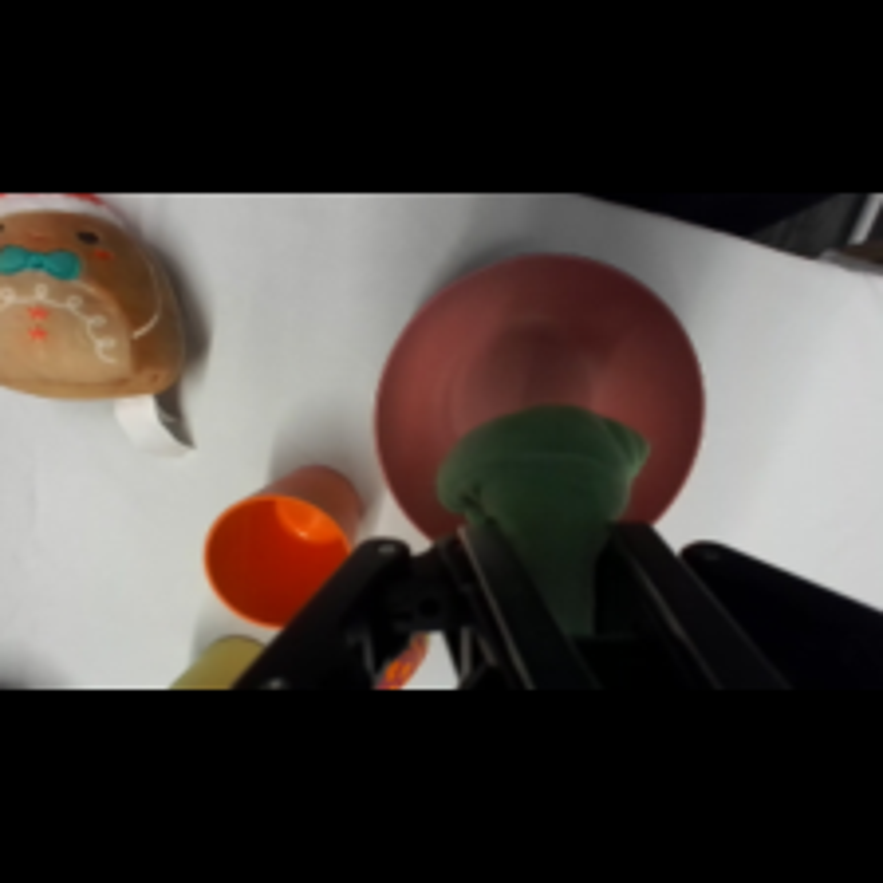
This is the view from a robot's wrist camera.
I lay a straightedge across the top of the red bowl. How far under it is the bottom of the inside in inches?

~2.2 inches.

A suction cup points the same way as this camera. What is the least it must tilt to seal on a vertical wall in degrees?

~76°.

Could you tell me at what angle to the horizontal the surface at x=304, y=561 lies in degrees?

~77°.

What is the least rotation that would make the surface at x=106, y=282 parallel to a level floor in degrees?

~47°.

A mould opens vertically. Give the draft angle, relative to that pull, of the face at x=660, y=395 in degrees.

~23°.

